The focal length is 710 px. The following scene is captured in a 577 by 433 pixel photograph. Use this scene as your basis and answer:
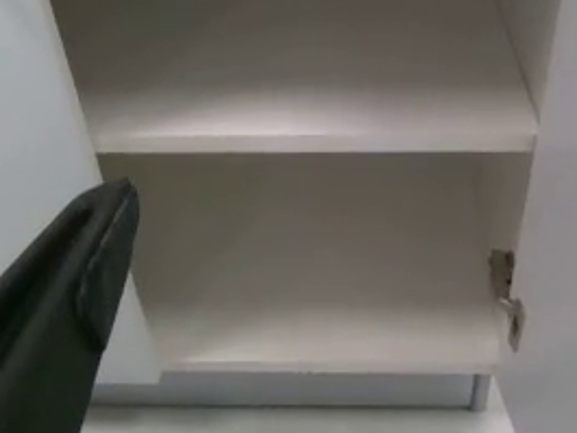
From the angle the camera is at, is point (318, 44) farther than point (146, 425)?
No

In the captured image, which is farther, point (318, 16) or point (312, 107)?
point (318, 16)

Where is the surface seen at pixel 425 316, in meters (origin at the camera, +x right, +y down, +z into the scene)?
(0.148, 0.109, 0.762)

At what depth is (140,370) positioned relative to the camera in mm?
763

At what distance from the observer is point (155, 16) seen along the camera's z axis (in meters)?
0.772

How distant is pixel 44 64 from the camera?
1.778ft

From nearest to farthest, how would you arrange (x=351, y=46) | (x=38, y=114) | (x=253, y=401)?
(x=38, y=114)
(x=351, y=46)
(x=253, y=401)

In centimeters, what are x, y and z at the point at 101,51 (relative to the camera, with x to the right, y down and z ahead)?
(-18.2, -16.1, 71.5)

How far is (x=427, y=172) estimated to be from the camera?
35.50 inches

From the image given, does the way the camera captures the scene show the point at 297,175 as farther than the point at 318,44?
Yes

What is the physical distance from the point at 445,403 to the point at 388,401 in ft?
0.219

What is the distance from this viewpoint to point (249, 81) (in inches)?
25.62

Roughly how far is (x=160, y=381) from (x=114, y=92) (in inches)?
14.01

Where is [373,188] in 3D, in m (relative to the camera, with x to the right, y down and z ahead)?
(0.107, -0.035, 0.895)

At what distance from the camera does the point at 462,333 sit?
29.23 inches

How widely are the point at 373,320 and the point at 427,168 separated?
0.786 feet

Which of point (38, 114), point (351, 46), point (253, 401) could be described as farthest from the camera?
point (253, 401)

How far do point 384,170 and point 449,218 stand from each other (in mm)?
112

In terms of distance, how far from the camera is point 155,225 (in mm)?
893

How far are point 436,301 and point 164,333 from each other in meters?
0.297

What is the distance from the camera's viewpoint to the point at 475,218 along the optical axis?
0.849 m

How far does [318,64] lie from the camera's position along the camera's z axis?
0.668 metres

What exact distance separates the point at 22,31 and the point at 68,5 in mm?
298
